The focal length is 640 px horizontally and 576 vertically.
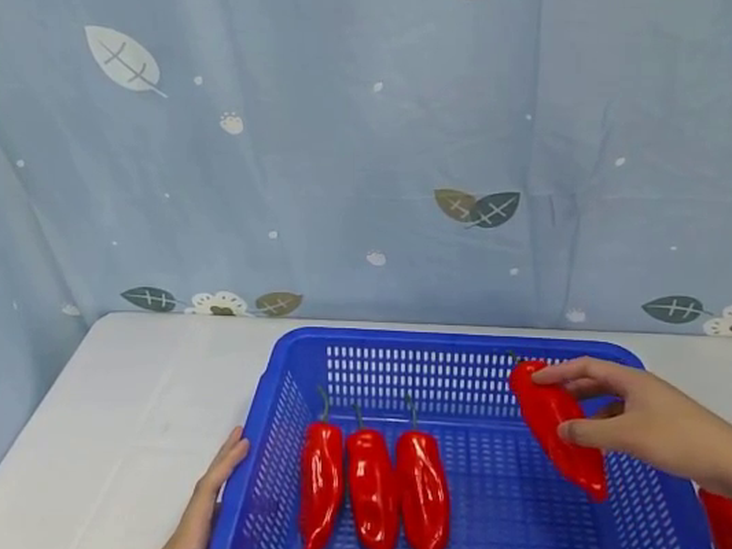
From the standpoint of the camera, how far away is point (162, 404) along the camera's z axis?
0.702 m

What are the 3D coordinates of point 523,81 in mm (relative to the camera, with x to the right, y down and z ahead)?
(144, -195, 558)

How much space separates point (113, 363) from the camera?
0.762m

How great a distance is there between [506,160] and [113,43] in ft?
1.299

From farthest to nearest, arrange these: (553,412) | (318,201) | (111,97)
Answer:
(318,201)
(111,97)
(553,412)

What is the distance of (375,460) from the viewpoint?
1.983 ft

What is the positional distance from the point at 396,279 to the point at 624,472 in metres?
0.311

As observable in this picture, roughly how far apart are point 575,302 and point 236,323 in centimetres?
41.1

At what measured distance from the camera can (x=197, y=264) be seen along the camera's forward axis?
2.507 ft

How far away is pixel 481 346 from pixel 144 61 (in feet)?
1.455

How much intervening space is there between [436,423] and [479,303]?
0.174 m

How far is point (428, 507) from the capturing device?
57.3 cm

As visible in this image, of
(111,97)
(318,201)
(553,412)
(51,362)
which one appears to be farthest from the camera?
(51,362)

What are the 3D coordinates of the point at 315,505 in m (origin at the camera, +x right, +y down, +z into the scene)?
(-0.043, 0.216, 0.580)

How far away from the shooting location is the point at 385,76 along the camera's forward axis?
0.565 m

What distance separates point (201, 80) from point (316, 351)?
31.3 cm

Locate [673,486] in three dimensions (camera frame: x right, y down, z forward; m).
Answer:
(0.227, 0.171, 0.498)

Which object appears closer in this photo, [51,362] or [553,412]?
[553,412]

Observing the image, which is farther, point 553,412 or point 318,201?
point 318,201

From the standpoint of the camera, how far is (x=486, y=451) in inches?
25.56

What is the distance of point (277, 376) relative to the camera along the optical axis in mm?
604

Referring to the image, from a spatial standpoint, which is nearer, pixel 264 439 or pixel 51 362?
pixel 264 439

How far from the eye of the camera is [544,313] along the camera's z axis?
0.770 meters
